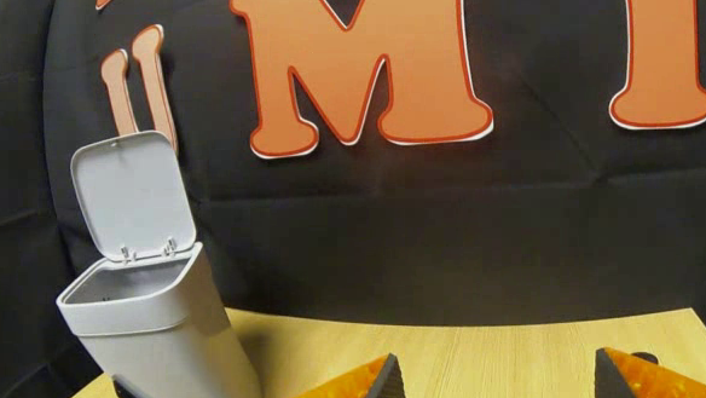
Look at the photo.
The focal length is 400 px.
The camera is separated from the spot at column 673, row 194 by 41.1 cm.
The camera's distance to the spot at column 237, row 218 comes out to 68.0 cm.
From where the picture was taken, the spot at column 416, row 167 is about 53.3 cm away.
